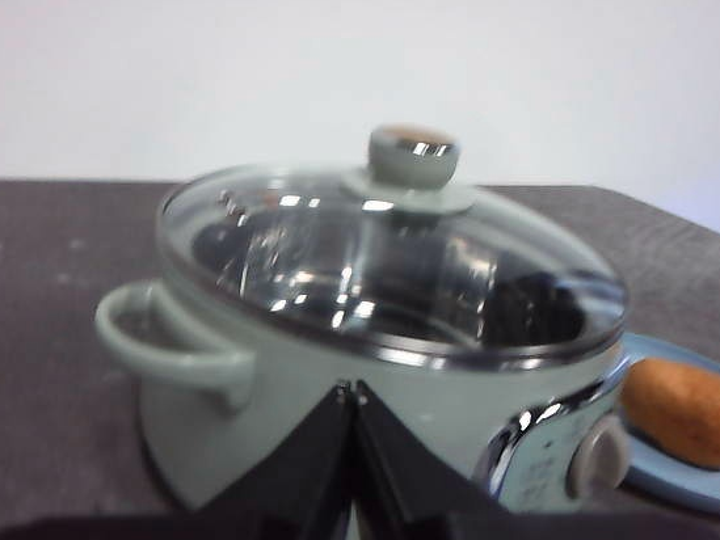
The spot at pixel (276,520) has a depth from the camera of 2.5 inches.
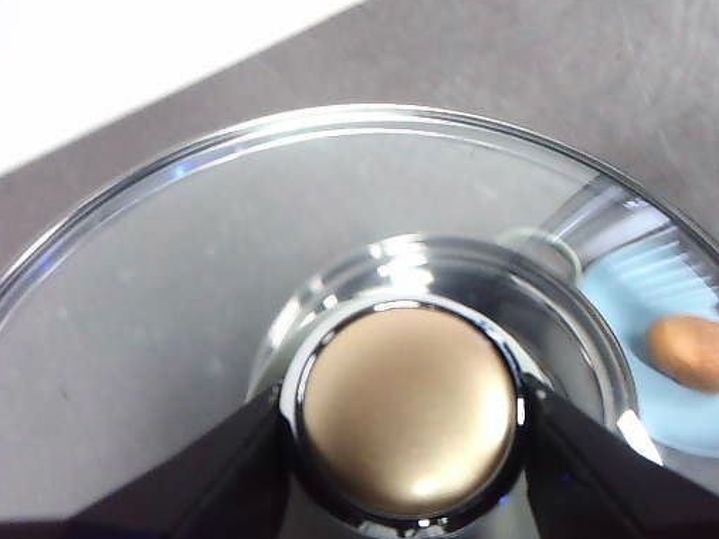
The spot at pixel (285,7) has a depth from the camera of 31.6 inches.
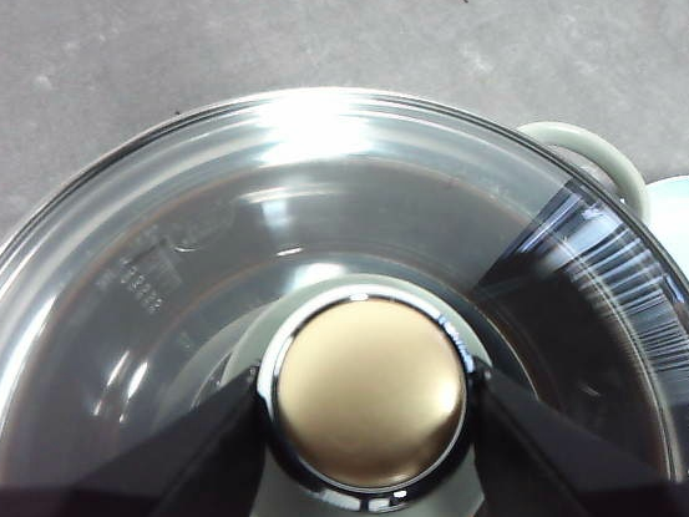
The spot at pixel (246,120) has a depth from the camera of 8.0 inches.
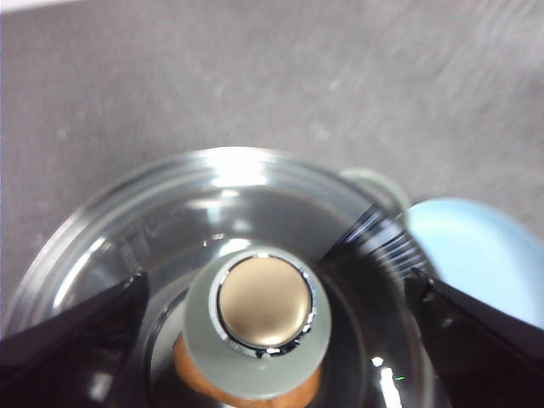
The light blue plate located at (467,246) has a depth from the camera of 16.4 inches.
